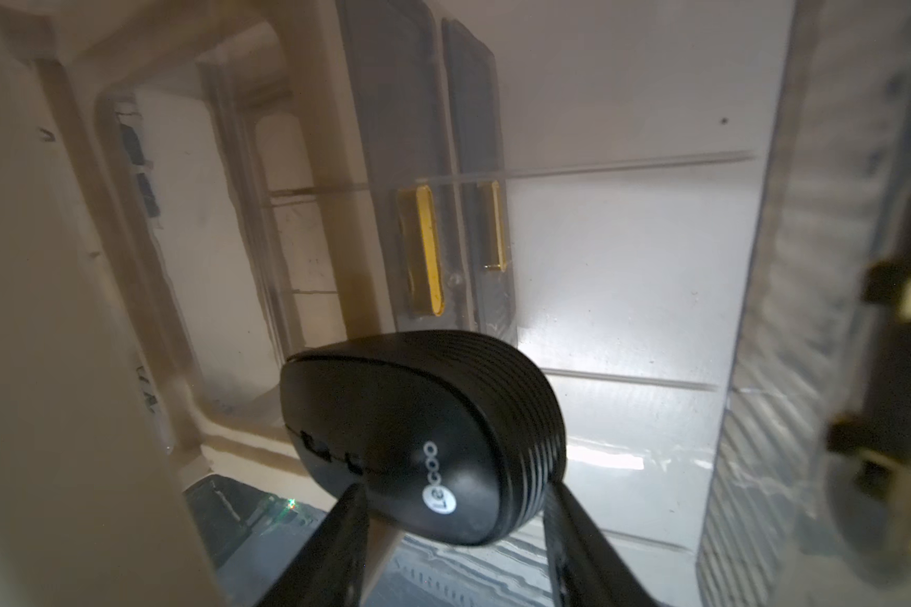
**Question:** Which side of the fingers is the matte black oval mouse located at (420, 428) on, and how far over? I need it in cm. No need to be exact.
**Answer:** 1 centimetre left.

**Question:** How much reach is still needed along the approach axis to get level with the matte black oval mouse located at (420, 428)? I need it in cm. No need to be exact.
**Answer:** 2 centimetres.

